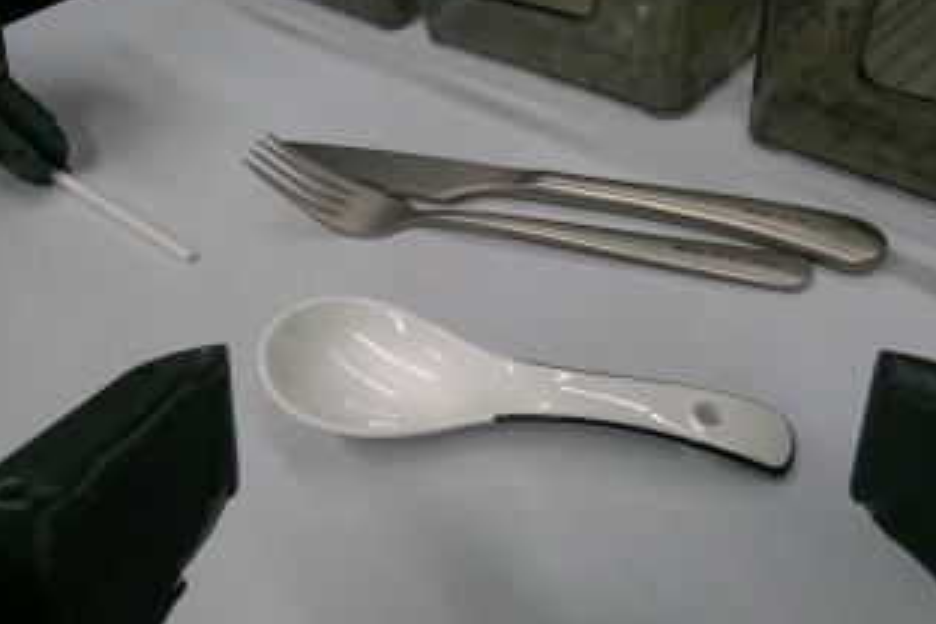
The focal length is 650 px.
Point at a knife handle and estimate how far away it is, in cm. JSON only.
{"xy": [829, 235], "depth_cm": 18.5}
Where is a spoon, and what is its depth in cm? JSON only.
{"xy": [367, 370], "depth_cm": 18.0}
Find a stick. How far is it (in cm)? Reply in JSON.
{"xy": [64, 178], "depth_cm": 30.3}
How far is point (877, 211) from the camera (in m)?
0.19
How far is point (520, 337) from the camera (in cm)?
18.9
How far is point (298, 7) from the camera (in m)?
0.39
